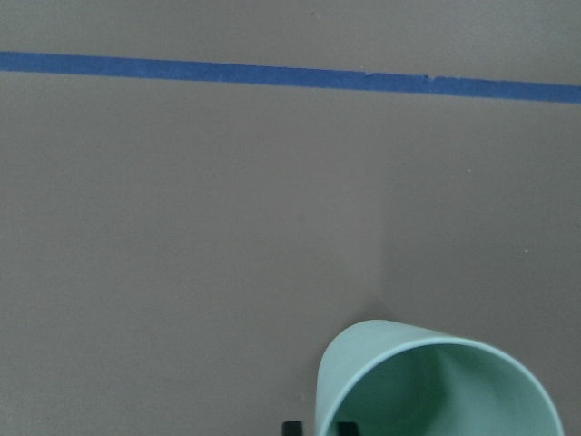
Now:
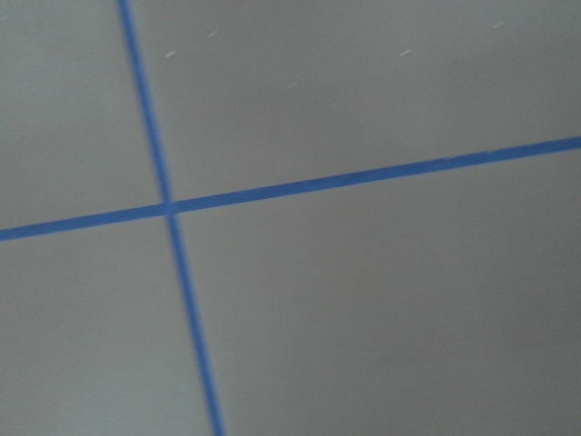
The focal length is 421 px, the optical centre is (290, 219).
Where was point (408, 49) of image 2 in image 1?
out of view
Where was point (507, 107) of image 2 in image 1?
[355, 43]
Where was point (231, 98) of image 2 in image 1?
out of view
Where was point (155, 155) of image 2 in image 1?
out of view
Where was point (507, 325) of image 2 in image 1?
[299, 387]
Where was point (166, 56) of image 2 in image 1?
out of view
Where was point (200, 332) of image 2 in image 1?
out of view
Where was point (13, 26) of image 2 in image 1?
out of view
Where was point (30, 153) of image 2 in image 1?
out of view
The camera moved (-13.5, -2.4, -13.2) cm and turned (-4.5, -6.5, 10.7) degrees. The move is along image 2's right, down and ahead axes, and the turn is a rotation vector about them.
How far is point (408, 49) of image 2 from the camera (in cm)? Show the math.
In image 1: out of view, so can't triangulate
Estimated depth ≈ 34.0 cm
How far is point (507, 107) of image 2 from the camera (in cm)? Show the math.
In image 1: (355, 43)
Lens distortion: small
Corrected for the turn = (355, 43) rotated by (4.5, 6.5, -10.7) degrees = (369, -16)
Disparity in x = 369 − 507 = -138 px
Pixels from centre = 369 − 290 = 79 px
Depth = (focal length × move right − pixels from centre × move ahead) ÷ disparity = (421 × (-13.5) − 79 × (-13.2)) ÷ (-138) = (-5683.5 − (-1042.8)) ÷ (-138) = -4640.7 ÷ (-138) = 33.6 cm
